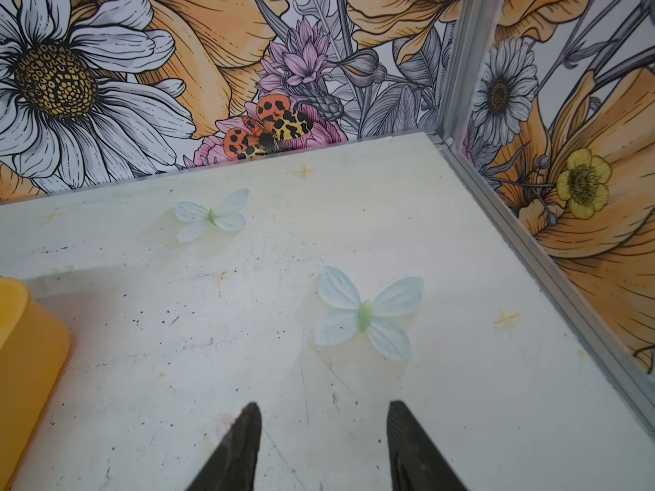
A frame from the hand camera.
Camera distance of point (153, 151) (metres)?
0.462 metres from the camera.

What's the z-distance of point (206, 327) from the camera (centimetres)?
Depth: 26.0 centimetres.

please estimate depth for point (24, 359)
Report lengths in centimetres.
20.3 centimetres, roughly.

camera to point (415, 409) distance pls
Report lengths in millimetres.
About 203 millimetres.

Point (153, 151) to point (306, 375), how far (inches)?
Around 17.3 inches, point to point.

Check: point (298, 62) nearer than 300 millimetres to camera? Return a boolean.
False

